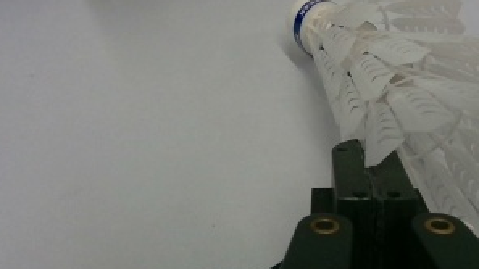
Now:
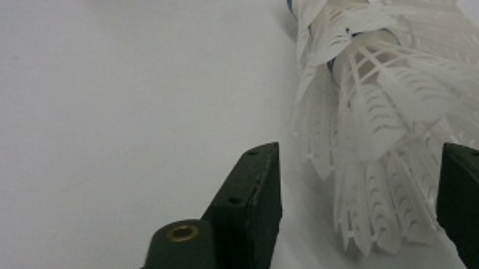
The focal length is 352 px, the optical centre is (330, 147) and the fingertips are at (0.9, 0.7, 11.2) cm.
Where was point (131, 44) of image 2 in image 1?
[140, 67]
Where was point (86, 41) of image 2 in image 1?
[97, 62]
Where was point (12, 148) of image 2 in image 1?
[16, 157]
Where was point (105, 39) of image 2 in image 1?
[116, 61]
